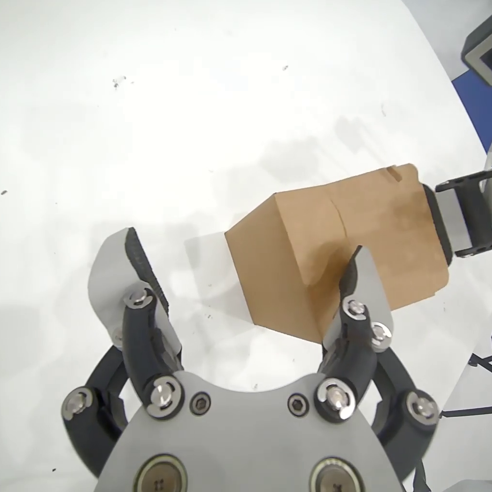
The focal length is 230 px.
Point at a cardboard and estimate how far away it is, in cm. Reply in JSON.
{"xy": [291, 250], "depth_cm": 11.1}
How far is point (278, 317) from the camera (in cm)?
14.5
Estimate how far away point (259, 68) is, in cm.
23.1
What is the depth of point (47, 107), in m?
0.148
